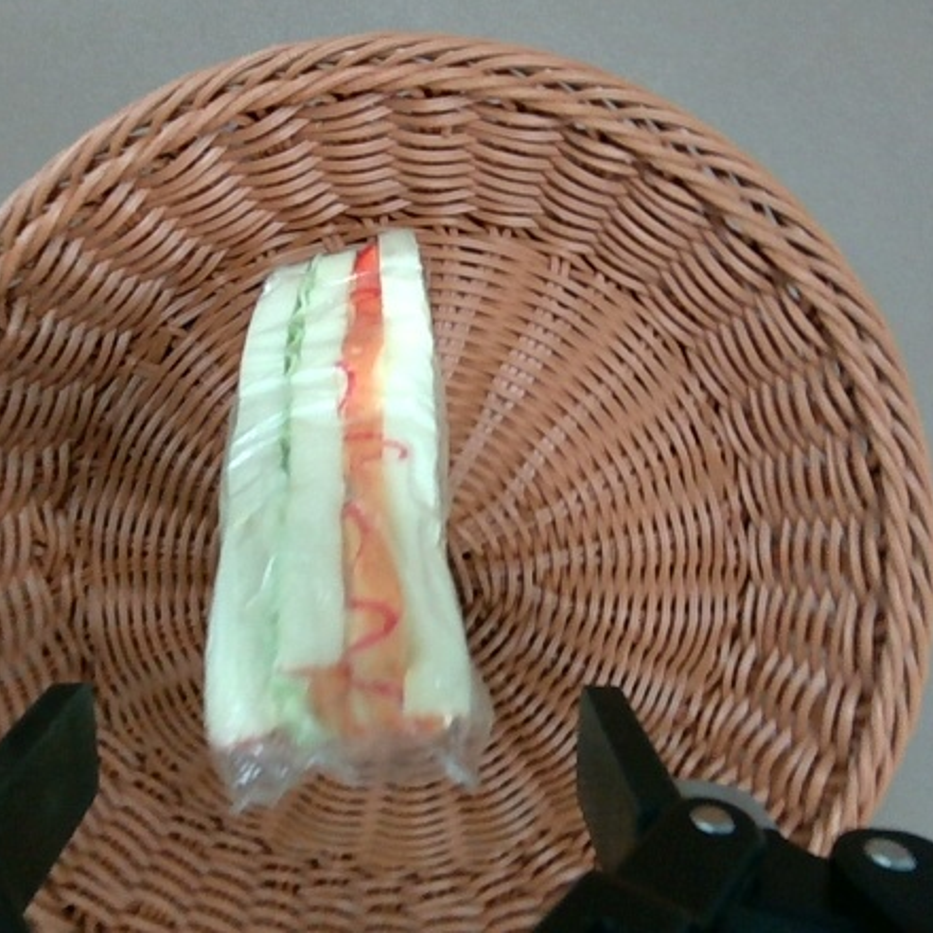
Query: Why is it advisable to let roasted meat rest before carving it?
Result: Resting helps the meat retain more of its juices when it is carved.
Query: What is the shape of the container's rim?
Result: The visible part of the rim is curved, suggesting a round outline.
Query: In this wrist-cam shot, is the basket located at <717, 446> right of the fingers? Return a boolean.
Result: true
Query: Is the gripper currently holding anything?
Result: No, the gripper's jaws are open and nothing is held between them.
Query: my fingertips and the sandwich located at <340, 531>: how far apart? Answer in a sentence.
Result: From the end effector fingertips to the sandwich located at <340, 531> it is 3.3 cm.
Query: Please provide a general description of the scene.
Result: A sandwich in clear plastic wrapping lies in a round, brown woven basket, with green and orange-red fillings visible between its white layers. The basket rests against a plain grey background. The dark jaws of a gripper are visible at the lower edge of the photo.
